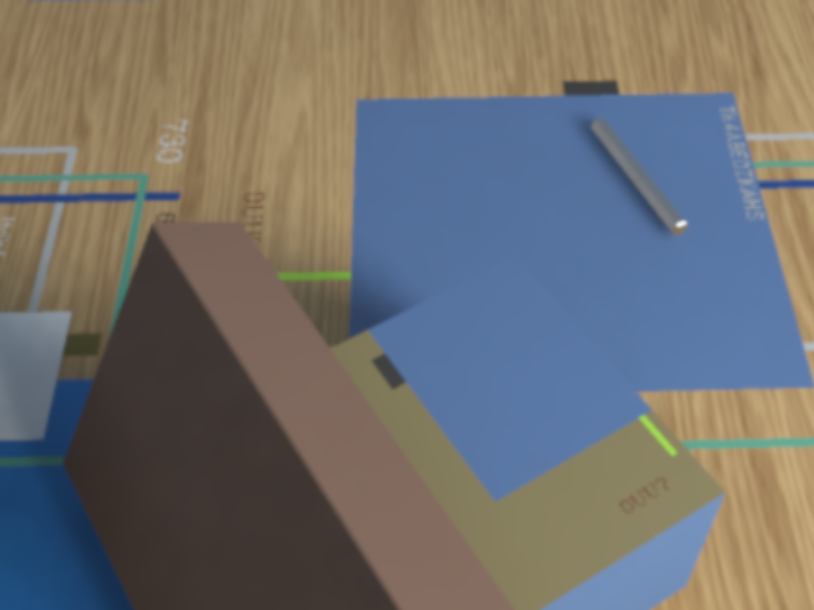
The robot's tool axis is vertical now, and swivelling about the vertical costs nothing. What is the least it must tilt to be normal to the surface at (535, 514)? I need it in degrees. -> 0 degrees
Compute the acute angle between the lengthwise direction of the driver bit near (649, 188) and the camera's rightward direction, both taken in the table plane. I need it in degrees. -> 67 degrees
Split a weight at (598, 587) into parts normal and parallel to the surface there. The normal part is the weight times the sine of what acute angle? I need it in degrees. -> 0 degrees
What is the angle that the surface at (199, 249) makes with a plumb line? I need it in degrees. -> 59 degrees
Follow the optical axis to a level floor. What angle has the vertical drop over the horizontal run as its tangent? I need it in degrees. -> 52 degrees
